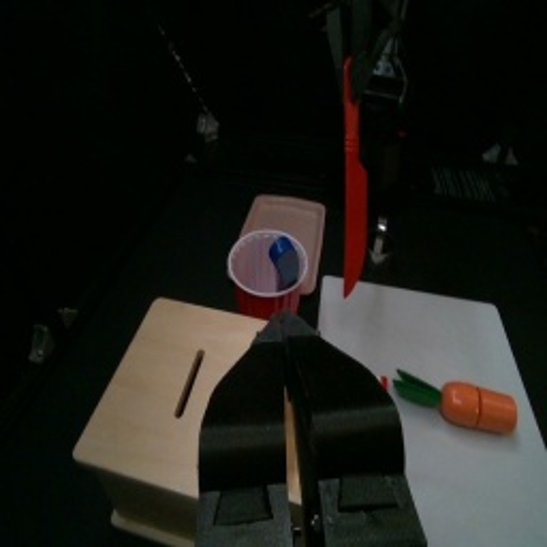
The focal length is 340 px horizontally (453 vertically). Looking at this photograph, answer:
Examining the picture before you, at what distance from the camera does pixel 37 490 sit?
0.353m

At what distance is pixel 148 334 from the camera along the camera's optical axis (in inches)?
13.24

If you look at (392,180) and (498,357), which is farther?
(392,180)

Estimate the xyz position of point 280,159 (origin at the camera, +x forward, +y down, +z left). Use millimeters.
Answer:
(815, -213, -16)

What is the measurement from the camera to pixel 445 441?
1.256 ft

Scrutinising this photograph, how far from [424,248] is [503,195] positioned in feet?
0.989

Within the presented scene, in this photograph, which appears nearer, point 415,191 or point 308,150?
point 415,191

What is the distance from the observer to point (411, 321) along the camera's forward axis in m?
0.496

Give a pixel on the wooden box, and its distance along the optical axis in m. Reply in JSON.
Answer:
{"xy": [184, 385], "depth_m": 0.303}

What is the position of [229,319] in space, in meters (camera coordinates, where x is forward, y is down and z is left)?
(0.349, 0.034, 0.047)

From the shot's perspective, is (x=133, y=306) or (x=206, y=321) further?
(x=133, y=306)

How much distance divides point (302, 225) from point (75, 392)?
41.8 cm

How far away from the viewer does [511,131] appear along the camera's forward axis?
2.568 feet

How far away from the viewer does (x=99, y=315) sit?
503 mm

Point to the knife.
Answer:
(353, 182)

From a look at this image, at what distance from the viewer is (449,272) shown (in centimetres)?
56.5

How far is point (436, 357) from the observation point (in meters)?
0.457

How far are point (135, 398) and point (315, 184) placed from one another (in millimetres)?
532

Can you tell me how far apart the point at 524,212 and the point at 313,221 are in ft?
1.398
